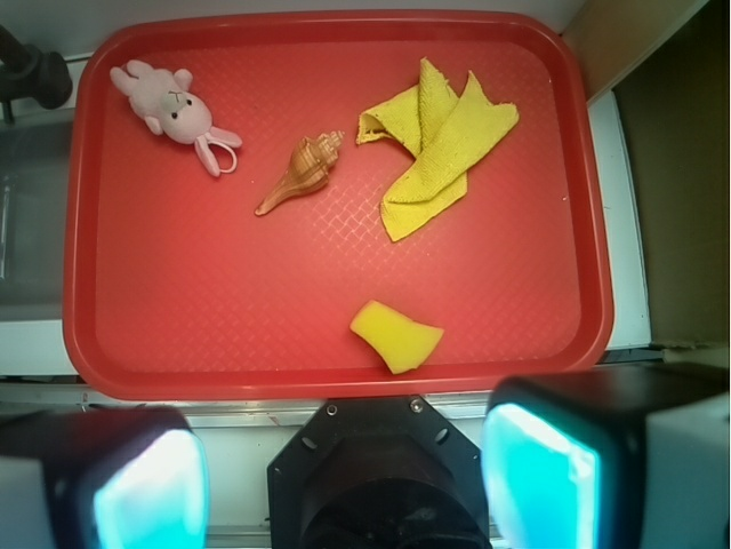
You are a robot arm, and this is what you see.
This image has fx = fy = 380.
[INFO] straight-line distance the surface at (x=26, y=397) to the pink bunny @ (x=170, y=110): 25 cm.
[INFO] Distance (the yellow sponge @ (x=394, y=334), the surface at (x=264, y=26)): 26 cm.
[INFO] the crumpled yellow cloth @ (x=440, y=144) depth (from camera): 27 cm.
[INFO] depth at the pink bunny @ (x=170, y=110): 26 cm.
